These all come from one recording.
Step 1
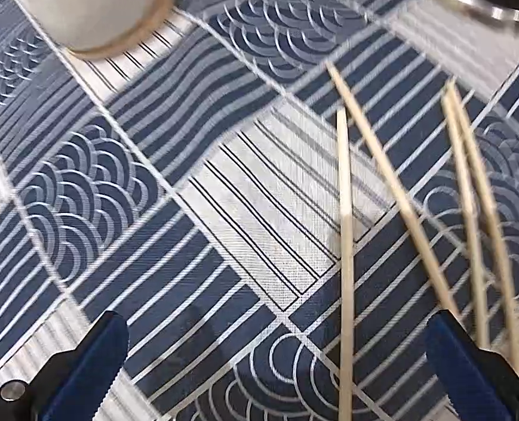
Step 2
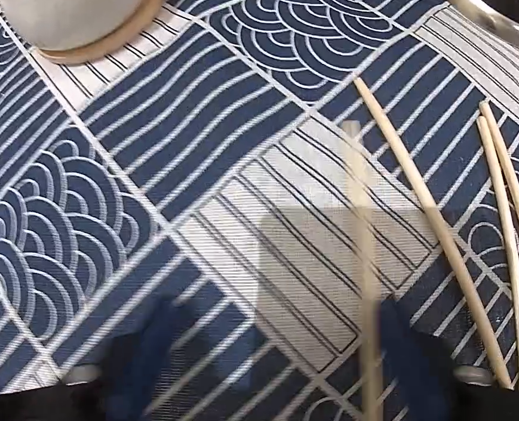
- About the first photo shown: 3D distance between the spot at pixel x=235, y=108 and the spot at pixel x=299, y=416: 142 mm
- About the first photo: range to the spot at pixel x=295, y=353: 138 mm
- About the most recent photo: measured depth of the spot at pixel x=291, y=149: 141 mm
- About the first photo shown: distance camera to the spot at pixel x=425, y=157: 154 mm
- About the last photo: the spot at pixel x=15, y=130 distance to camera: 152 mm
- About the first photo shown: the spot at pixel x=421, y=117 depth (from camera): 160 mm
